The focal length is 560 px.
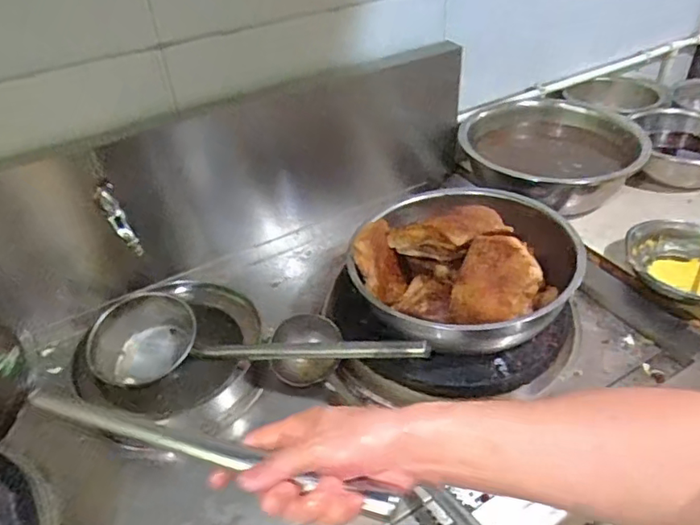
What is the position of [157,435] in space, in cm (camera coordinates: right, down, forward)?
(-16.3, 14.6, 48.0)

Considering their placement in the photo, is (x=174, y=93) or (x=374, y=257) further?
(x=174, y=93)

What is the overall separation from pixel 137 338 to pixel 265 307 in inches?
10.19

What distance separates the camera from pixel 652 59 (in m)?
2.13

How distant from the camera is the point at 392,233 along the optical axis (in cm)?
98.2

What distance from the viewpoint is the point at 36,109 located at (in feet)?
3.56

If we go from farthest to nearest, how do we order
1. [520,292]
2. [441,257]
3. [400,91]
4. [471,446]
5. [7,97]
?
[400,91] > [7,97] > [441,257] > [520,292] > [471,446]

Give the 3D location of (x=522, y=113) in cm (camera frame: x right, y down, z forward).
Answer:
(48.6, -41.9, 157.5)

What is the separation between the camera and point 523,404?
420 millimetres

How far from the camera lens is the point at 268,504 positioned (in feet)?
1.36

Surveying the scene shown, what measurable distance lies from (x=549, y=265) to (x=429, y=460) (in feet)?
2.05

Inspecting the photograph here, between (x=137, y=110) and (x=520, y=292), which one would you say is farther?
(x=137, y=110)

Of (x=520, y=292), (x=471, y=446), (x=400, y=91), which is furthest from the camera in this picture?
(x=400, y=91)

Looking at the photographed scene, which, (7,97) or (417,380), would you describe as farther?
(7,97)

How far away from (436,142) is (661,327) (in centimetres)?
67.8

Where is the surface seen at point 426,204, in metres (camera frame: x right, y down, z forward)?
(0.153, -0.117, 1.120)

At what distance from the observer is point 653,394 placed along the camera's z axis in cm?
40.4

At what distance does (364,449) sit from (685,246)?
1.00 m

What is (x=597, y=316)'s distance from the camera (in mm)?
1049

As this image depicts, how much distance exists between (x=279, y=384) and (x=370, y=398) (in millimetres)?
155

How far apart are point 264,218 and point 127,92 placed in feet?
1.33

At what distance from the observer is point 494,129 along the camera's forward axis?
5.054 feet

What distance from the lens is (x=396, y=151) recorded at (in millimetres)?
1414
